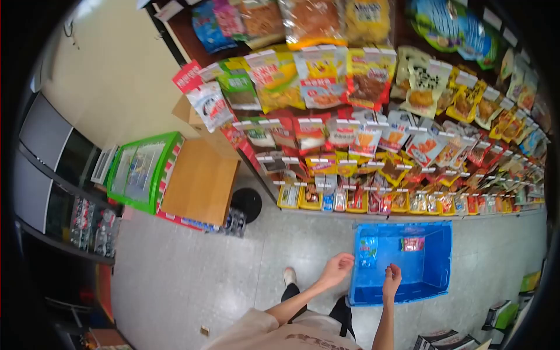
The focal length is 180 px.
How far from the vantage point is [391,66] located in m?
0.364

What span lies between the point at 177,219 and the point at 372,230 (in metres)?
1.426

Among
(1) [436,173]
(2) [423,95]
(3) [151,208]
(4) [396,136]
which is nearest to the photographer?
(2) [423,95]

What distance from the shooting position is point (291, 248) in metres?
1.462

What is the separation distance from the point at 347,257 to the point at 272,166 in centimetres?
72.7

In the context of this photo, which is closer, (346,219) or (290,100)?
(290,100)

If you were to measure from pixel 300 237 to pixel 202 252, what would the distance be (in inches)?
39.89

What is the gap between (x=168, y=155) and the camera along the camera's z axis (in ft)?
3.581

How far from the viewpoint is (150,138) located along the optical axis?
1236 millimetres

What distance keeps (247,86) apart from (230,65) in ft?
0.331

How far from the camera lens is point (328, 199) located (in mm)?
1333

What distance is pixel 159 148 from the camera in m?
1.255

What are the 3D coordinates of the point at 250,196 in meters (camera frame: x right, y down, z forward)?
(-0.327, 0.122, 1.610)

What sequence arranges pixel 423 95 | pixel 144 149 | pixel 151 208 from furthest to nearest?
pixel 144 149 → pixel 151 208 → pixel 423 95

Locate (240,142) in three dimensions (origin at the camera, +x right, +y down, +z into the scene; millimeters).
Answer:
(-206, -181, 774)

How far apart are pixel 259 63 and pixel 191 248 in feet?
6.014

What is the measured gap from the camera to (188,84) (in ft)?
1.470

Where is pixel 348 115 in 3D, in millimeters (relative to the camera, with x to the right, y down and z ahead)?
(229, -250, 604)

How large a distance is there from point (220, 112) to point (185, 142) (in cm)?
86.8

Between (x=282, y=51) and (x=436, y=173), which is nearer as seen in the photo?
(x=282, y=51)

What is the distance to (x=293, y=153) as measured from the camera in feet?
2.869

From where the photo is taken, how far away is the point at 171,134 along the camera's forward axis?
114.6cm
